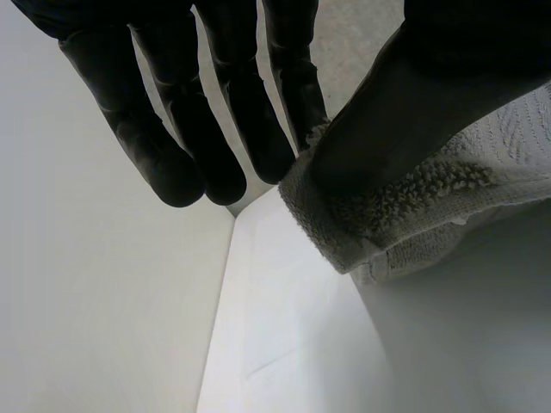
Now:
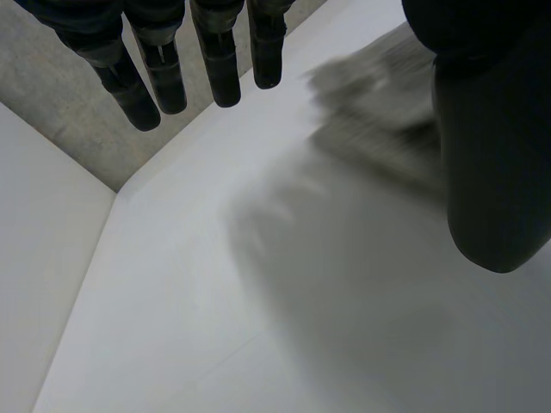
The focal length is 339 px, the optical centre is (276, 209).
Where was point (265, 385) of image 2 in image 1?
[370, 328]
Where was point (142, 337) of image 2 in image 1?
[289, 309]
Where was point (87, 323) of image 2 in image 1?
[238, 302]
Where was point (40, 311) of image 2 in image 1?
[206, 290]
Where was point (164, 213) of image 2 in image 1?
[288, 239]
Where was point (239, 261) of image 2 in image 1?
[352, 274]
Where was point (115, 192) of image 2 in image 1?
[235, 217]
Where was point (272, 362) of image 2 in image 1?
[374, 319]
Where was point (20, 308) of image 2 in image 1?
[197, 286]
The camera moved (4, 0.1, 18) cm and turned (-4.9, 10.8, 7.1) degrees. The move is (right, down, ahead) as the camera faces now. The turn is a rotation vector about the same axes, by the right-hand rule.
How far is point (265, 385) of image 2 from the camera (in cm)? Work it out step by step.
Same point in image 1: (370, 328)
Lens distortion: small
Corrected for the turn = (370, 328) rotated by (4.9, -10.8, -7.1) degrees = (314, 285)
Shift in y = 285 - 385 = -100 px
Pixels from centre = 285 - 209 = 76 px
Depth = (focal length · move down - pixels from centre · move ahead) / shift = (339 · 0.1 - 76 · 18) / (-100) = (33.9 - 1368) / (-100) = -1334.1 / (-100) = 13.3 cm
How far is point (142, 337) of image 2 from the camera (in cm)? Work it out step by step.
Same point in image 1: (289, 309)
Lens distortion: small
Corrected for the turn = (289, 309) rotated by (4.9, -10.8, -7.1) degrees = (236, 280)
Shift in x = 236 - 142 = 94 px
Pixels from centre = 236 - 276 = -40 px
Depth = (focal length · move right - pixels from centre · move ahead) / shift = (339 · 4 - (-40) · 18) / 94 = (1356 - (-720)) / 94 = 2076 / 94 = 22.1 cm
